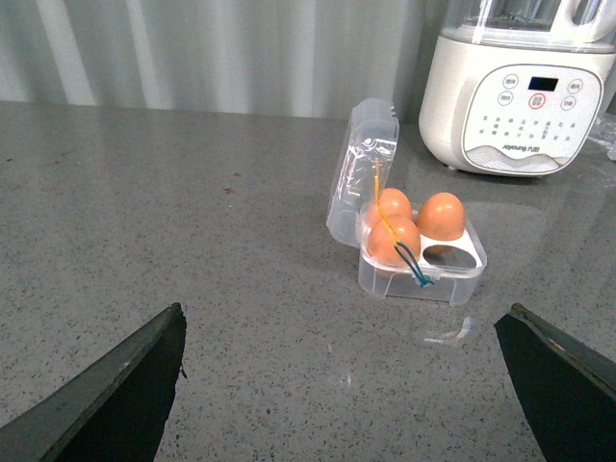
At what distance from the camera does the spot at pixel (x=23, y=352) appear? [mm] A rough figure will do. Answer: 252 mm.
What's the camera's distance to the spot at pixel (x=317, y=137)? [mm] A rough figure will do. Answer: It's roughly 663 mm from the lens.
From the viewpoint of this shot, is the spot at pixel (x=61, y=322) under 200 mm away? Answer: No
